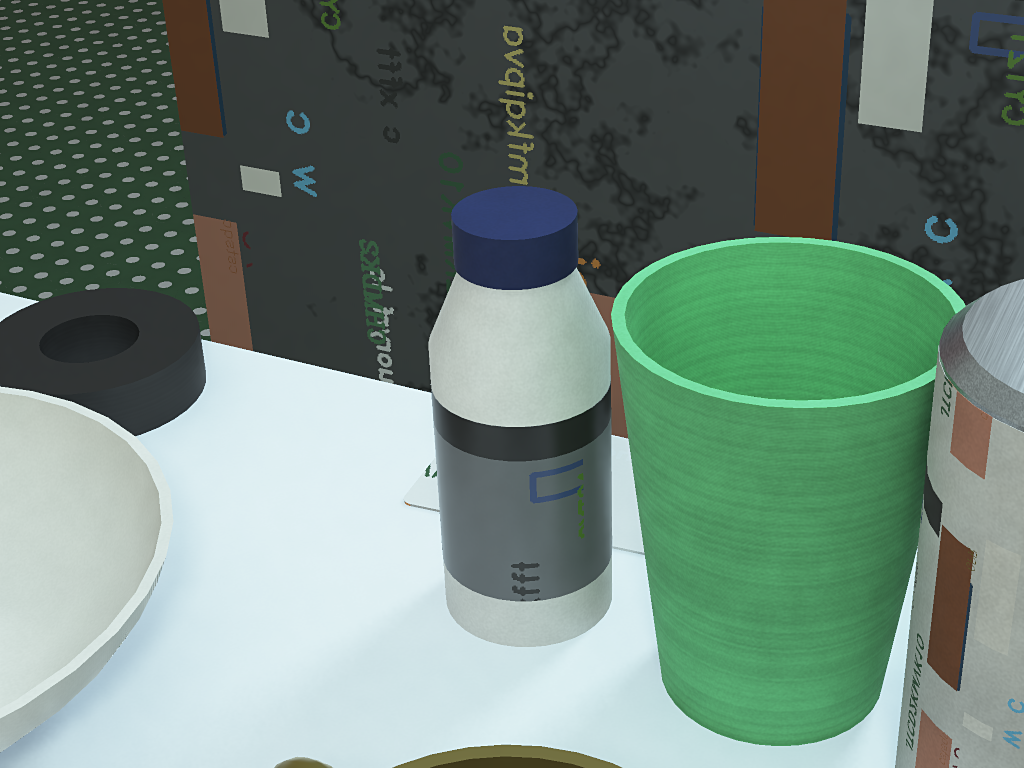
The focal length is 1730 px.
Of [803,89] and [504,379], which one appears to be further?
[803,89]

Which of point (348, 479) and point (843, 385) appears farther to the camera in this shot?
point (348, 479)

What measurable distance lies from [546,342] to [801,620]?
8.7 cm

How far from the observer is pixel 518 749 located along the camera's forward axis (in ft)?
0.99

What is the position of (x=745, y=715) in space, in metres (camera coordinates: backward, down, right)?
(-0.410, 0.079, 0.055)

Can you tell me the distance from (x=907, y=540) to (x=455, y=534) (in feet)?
0.38

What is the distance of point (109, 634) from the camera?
1.307ft

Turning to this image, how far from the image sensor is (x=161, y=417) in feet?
1.80

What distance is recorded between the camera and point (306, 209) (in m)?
0.99

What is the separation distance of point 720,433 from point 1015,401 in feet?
0.22

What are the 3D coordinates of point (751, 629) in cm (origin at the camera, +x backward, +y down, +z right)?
(-39.3, 5.6, 5.4)

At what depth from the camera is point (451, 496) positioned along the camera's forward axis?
437 millimetres

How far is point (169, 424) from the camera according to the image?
551 mm

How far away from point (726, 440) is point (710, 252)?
69mm

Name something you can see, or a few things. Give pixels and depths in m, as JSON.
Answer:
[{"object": "bottle", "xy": [522, 424], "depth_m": 0.415}]

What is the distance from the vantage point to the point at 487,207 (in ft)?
1.36

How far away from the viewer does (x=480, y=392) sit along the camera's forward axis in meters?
0.41

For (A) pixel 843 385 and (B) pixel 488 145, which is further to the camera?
(B) pixel 488 145
